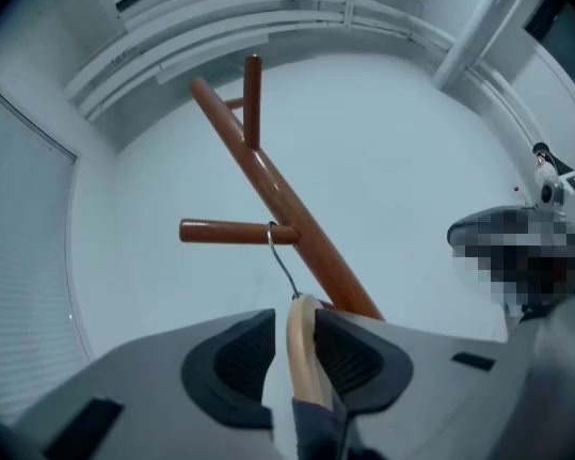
<question>the depth at the spot at pixel (x=165, y=234)? Tell me briefly.</question>
<answer>Roughly 0.546 metres.</answer>
<question>What depth would a depth sensor at the camera report for the spot at pixel (x=156, y=250)? Tell me briefly.</question>
<answer>It's 0.529 metres away.</answer>
<question>So how far away from us is the spot at pixel (x=389, y=190) in this picture? Tell me briefly.</question>
<answer>Maybe 0.545 metres.</answer>
<question>What's the distance to the spot at pixel (x=259, y=251) from the camera position? Tell me briefly.</question>
<answer>Somewhere near 0.526 metres.</answer>
<question>The spot at pixel (x=147, y=190) is how far from the camera? Tell me briefly.</question>
<answer>It's about 0.599 metres away.</answer>
<question>Can you tell how far the spot at pixel (x=317, y=207) is from the camera? Tell me briefly.</question>
<answer>0.564 metres.</answer>
<question>Measure how far the spot at pixel (x=389, y=190) and the spot at pixel (x=165, y=234) are from each other. Tell me briefly.</question>
<answer>Looks like 0.888 metres.</answer>
